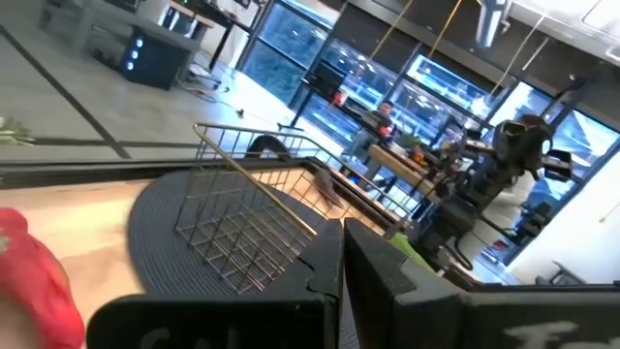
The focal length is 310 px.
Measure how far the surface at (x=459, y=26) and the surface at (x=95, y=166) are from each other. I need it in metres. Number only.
4.59
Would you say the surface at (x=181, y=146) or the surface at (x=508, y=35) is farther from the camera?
surface at (x=508, y=35)
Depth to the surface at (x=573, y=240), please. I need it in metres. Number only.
3.53
